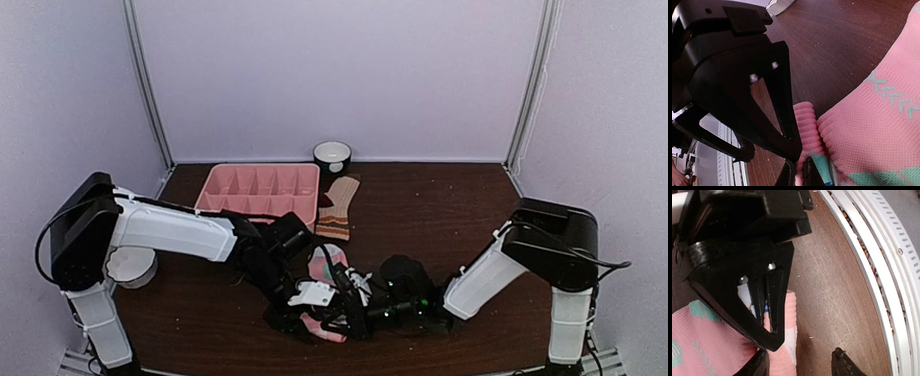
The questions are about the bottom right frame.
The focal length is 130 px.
the metal rail at (881, 270) horizontal offset from tool tip: 10.6 cm to the right
the pink sock at (707, 345) horizontal offset from tool tip: 9.3 cm to the left
forward distance from fingertips along the approach axis to the metal rail at (881, 270): 8.1 cm
fingers-to-pink sock at (707, 345) vertical offset, gripper frame: 0.7 cm down
